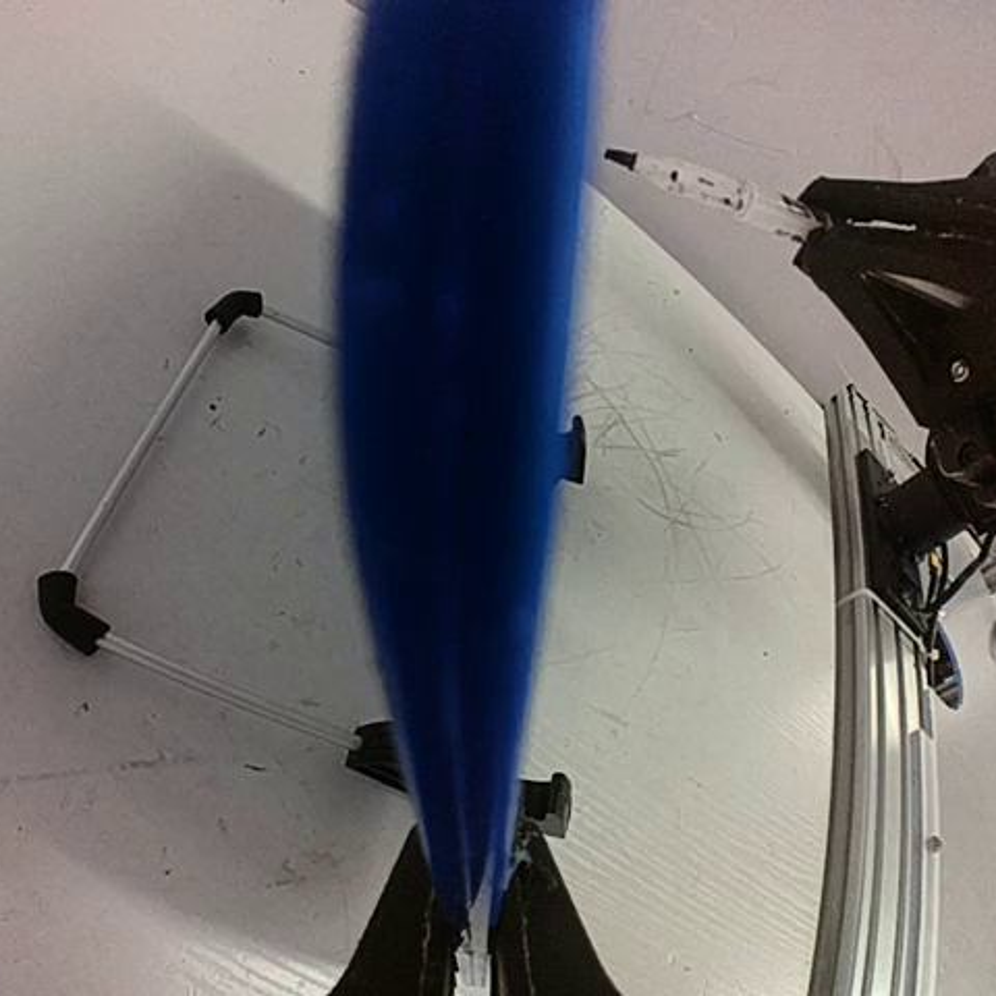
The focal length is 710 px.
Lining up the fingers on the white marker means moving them 0.069 metres to the right and 0.081 metres up.
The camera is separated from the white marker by 0.149 metres.
